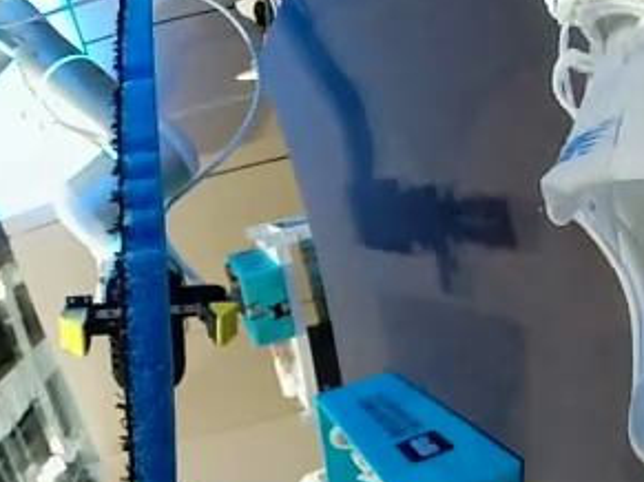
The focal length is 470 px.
What depth would a depth sensor at the camera report for the spot at (370, 36)?
Answer: About 53.3 cm
Looking at this photo, would you say the spot at (541, 317) is nearer to the camera than the spot at (102, 85)? Write 1 for yes and 0 for no.
Answer: 1
Tell me the distance between the camera and the spot at (7, 412).
Answer: About 477.4 cm
the spot at (147, 310) or the spot at (463, 23) nearer to camera
Answer: The spot at (147, 310)
Give the 3D distance separating the spot at (541, 317) and the spot at (7, 412).
Answer: About 644.8 cm
Along the viewing direction, how far away is the spot at (512, 458)?
Answer: About 43.1 cm
dist the spot at (102, 85) to the spot at (463, 23)?
Answer: About 39.8 cm
